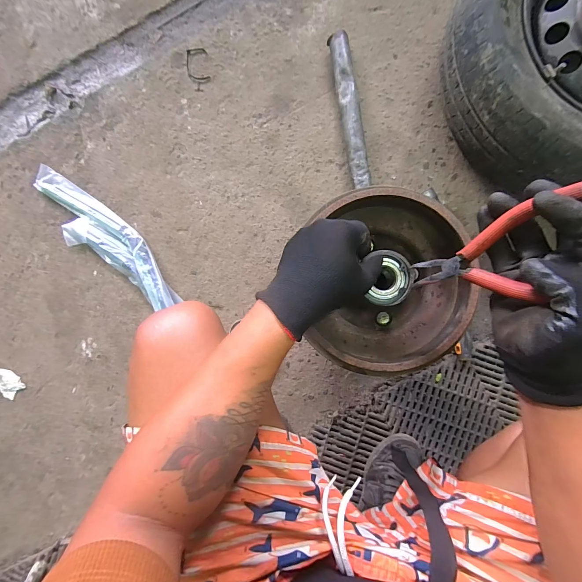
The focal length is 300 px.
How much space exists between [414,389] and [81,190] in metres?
0.843

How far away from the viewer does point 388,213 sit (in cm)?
40.2

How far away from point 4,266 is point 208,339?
70.9 centimetres

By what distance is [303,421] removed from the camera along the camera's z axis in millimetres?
629

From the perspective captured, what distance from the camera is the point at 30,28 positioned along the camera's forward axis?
71.5 centimetres

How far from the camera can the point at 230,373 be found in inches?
10.02

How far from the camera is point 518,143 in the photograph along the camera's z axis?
1.587ft

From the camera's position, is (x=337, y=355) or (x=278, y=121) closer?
(x=337, y=355)

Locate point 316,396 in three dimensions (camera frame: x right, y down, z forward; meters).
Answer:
(0.054, 0.221, 0.629)

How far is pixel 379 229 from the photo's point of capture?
40.9cm

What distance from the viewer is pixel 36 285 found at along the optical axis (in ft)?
2.278

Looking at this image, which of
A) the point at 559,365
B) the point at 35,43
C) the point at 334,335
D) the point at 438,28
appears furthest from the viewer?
the point at 35,43

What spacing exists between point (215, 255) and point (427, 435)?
574mm

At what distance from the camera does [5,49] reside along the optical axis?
2.348 feet

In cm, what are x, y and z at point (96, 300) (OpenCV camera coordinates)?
(-43.6, 2.2, 67.3)

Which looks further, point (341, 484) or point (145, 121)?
point (145, 121)

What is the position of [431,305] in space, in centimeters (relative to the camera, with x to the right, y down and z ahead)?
(18.5, 1.9, 39.7)

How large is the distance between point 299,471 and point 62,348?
0.627 metres

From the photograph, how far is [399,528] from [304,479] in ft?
0.455

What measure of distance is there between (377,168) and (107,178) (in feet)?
1.986

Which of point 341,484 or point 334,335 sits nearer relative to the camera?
point 334,335

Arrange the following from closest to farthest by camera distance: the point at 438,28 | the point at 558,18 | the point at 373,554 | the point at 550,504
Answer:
the point at 550,504, the point at 373,554, the point at 558,18, the point at 438,28

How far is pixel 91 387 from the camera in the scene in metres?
0.662
